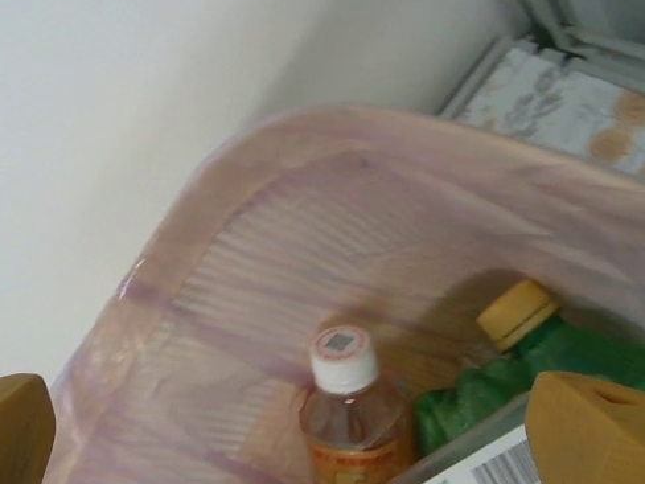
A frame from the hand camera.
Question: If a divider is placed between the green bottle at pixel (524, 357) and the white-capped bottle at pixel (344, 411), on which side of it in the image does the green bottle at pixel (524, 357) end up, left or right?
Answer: Right

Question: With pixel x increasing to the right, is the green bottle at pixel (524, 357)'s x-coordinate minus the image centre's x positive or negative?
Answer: Positive

